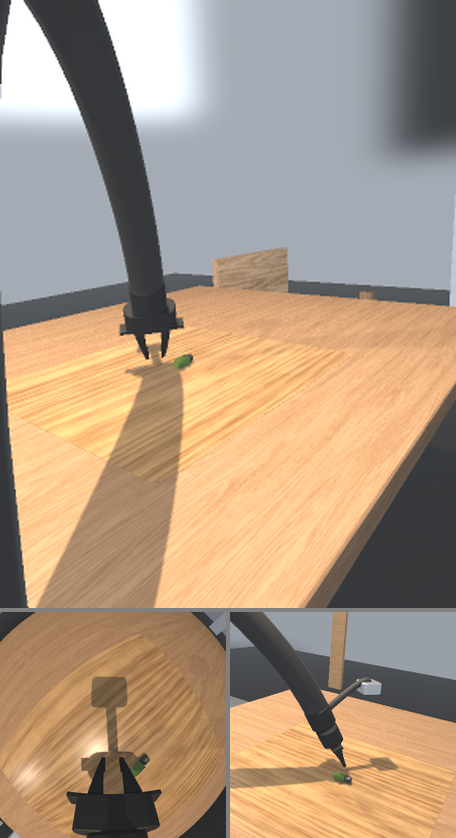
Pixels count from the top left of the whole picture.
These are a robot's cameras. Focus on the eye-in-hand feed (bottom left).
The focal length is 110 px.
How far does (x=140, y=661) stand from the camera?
0.182 m

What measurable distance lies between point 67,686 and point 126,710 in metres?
0.107

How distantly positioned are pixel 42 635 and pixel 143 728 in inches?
12.21

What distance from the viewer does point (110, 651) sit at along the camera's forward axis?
0.580 feet

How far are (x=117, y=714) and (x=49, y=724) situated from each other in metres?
0.115

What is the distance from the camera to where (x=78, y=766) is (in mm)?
167

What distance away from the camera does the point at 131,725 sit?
0.177m

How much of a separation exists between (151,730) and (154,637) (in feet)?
0.718

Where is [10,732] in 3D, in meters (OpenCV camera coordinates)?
(-0.209, 0.015, 0.154)

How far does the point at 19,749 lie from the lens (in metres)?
0.156

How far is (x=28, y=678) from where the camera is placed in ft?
0.527

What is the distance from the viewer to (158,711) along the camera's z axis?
182 mm

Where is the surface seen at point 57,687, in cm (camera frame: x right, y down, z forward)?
(-9.5, -6.6, 16.6)

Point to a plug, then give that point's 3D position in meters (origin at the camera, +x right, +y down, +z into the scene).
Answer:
(139,765), at (0.042, 0.063, 0.160)

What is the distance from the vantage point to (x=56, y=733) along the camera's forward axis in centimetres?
16.5
